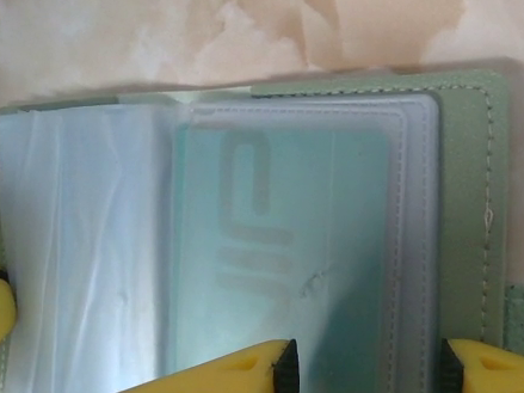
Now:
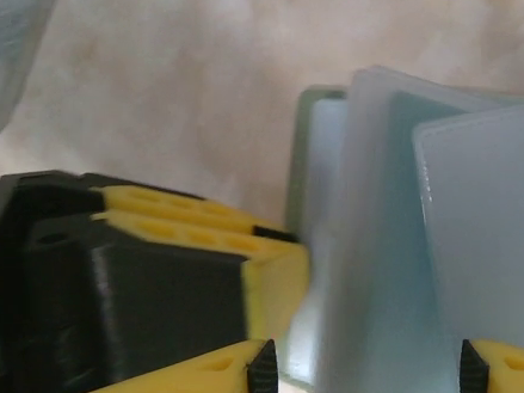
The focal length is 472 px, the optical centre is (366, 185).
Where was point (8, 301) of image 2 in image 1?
out of view
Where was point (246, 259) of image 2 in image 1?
out of view
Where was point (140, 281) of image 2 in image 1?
out of view
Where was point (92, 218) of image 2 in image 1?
out of view
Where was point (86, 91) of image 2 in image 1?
out of view
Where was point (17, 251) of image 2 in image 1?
out of view
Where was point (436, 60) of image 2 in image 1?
[145, 56]
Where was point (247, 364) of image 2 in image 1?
on the gripper
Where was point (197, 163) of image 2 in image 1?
out of view
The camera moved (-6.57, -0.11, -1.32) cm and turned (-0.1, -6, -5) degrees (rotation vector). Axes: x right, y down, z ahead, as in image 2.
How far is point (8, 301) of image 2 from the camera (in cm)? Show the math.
Same point in image 1: out of view, so can't triangulate
Depth by eye ≈ 9.5 cm
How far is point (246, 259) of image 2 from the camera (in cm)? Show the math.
Same point in image 1: out of view, so can't triangulate
Depth by eye ≈ 12.1 cm
